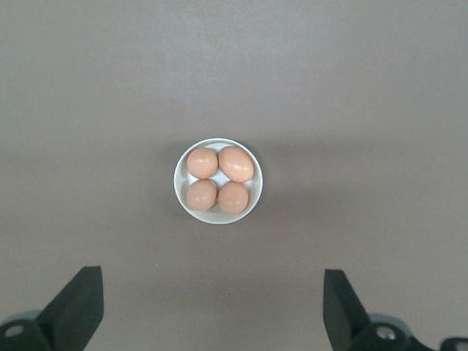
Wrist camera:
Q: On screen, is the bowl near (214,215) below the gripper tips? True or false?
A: False.
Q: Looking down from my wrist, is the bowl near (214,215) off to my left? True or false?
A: True.
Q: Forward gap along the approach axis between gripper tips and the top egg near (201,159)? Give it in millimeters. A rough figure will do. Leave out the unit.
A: 340
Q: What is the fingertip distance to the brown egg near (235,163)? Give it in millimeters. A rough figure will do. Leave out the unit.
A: 348
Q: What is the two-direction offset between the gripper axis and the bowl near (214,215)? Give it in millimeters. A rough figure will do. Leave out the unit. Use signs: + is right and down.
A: [-23, 83]
